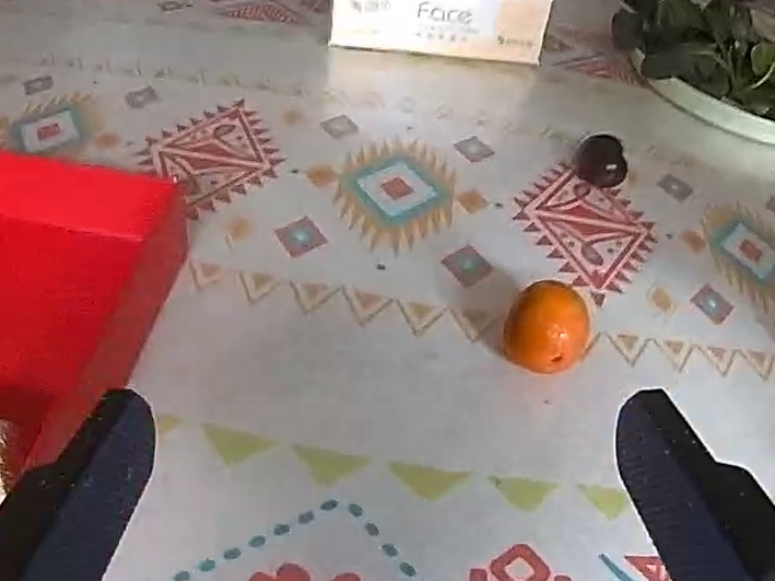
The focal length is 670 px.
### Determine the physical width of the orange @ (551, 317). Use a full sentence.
Edge to edge, the orange @ (551, 317) spans 0.028 m.

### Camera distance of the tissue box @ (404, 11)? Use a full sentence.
The tissue box @ (404, 11) has a depth from the camera of 0.389 m.

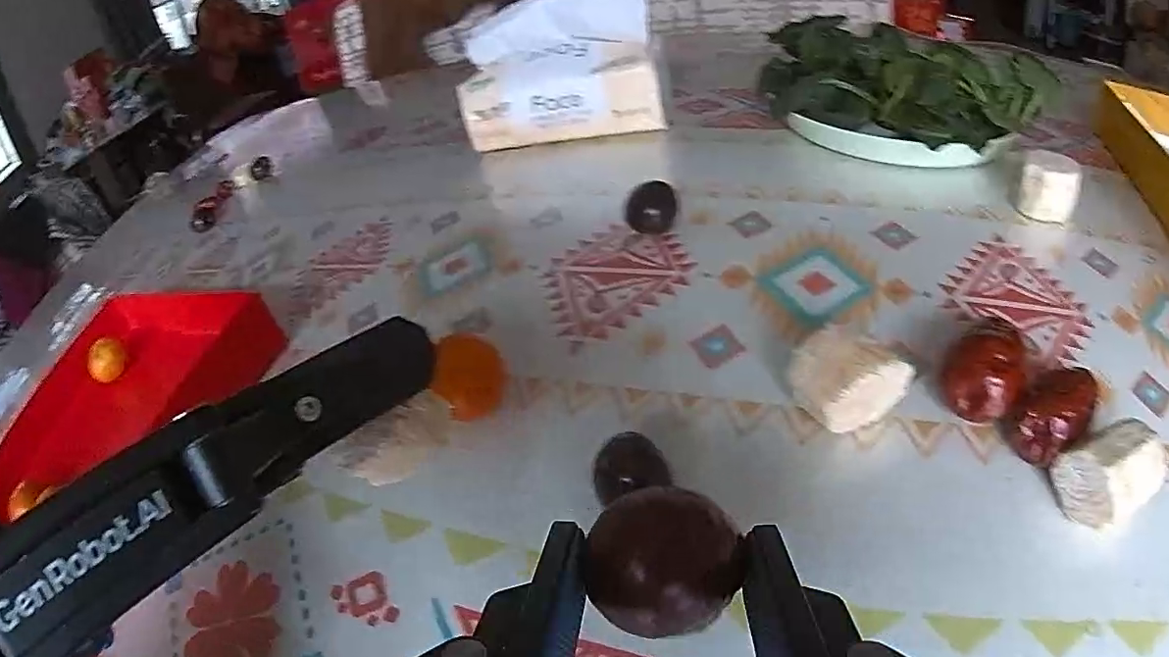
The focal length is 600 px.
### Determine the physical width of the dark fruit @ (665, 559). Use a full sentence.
Edge to edge, the dark fruit @ (665, 559) spans 0.029 m.

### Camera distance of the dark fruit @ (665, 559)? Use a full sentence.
The dark fruit @ (665, 559) has a depth from the camera of 0.106 m.

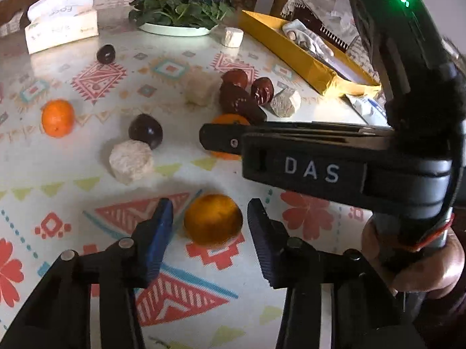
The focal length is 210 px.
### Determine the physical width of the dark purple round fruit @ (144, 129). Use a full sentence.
Edge to edge, the dark purple round fruit @ (144, 129) spans 0.025 m.

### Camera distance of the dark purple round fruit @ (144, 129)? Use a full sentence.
The dark purple round fruit @ (144, 129) has a depth from the camera of 0.137 m.

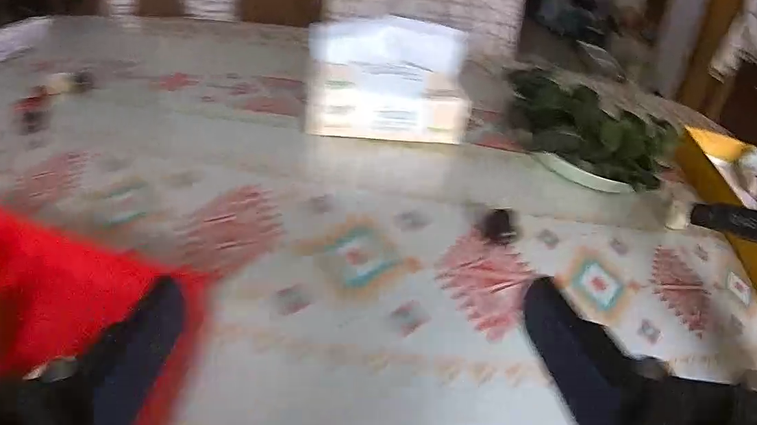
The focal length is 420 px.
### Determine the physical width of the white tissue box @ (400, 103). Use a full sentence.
Edge to edge, the white tissue box @ (400, 103) spans 0.065 m.

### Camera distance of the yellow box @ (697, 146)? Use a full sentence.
The yellow box @ (697, 146) has a depth from the camera of 0.382 m.

